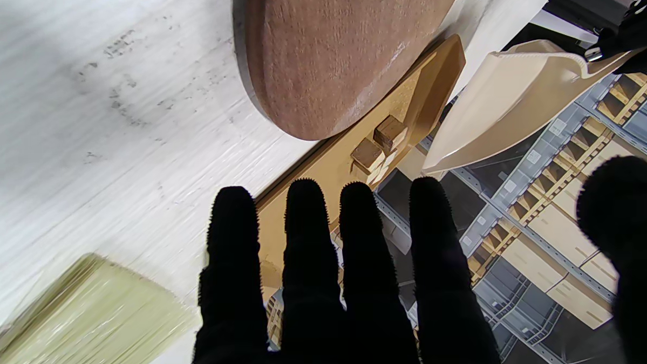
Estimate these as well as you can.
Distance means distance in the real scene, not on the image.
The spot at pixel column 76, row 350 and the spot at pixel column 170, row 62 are 0.204 metres apart.
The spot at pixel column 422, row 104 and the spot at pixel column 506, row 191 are 0.293 metres apart.
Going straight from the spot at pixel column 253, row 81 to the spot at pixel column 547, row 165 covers 0.615 metres.
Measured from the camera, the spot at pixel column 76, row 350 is 0.195 metres away.
